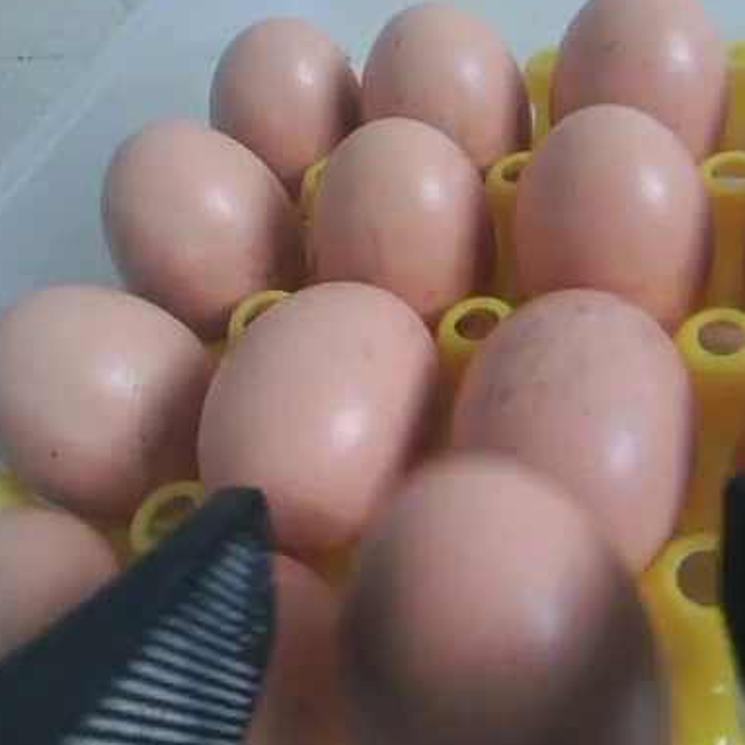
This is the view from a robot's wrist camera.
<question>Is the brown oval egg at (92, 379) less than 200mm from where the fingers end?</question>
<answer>yes</answer>
